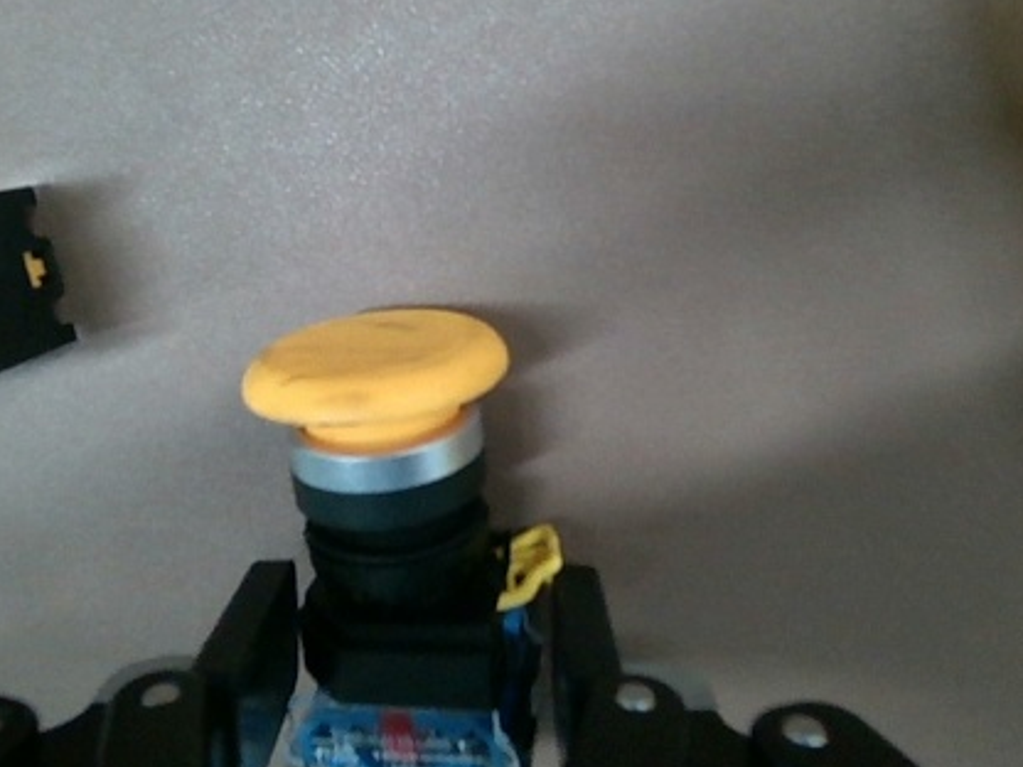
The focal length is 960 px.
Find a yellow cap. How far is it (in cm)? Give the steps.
Pixel: (375, 382)
Endpoints: (246, 403), (508, 360)
Size in the image = √((508 - 246)² + (403 - 360)²) = 266 px
Real size ≈ 3.7 cm
Distance from the camera = focal length · real size / size in the image = 960 · 3.7 / 266 = 13.4 cm
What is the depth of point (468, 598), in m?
0.138
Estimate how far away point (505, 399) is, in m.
0.159
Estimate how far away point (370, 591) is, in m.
0.135
